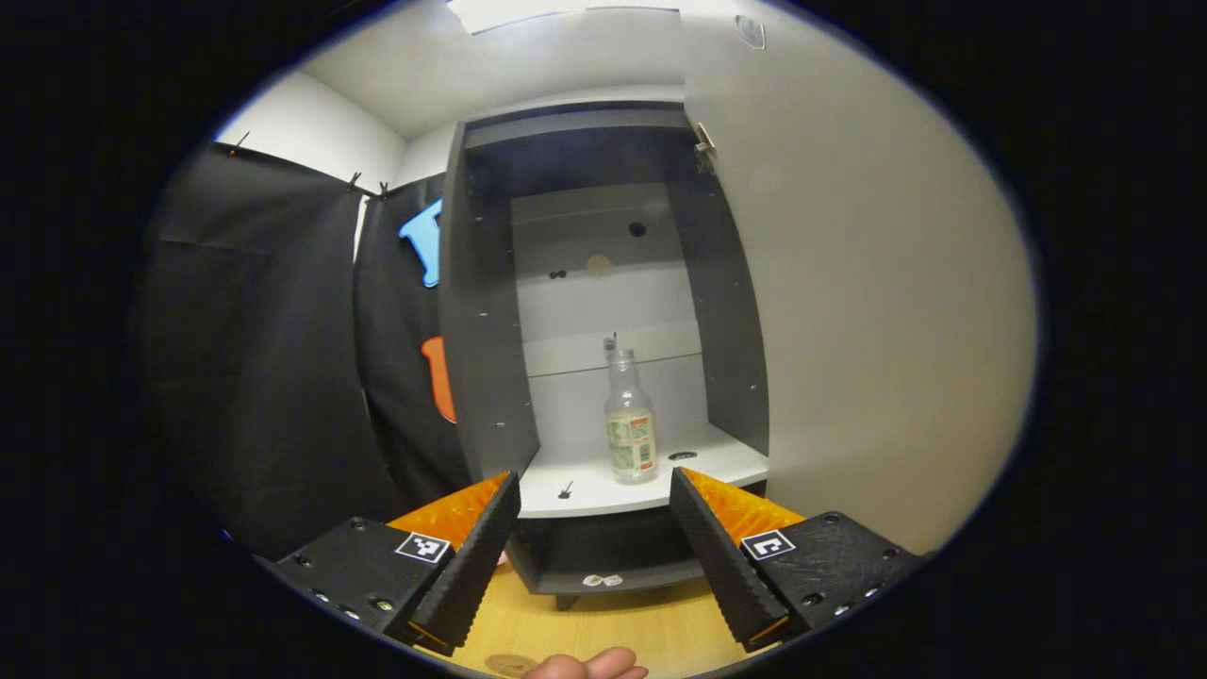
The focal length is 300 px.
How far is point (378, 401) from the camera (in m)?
0.761
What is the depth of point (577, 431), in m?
0.592
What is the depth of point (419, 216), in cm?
85.6
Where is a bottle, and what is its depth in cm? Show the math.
Pixel: (630, 408)
Edge pixels: (607, 417), (653, 413)
Size in the image = sqrt((653 - 607)^2 + (417 - 413)^2) = 46 px
Physical size ≈ 5.7 cm
Depth = focal length * physical size / size in the image = 300 * 5.7 / 46 = 37.2 cm
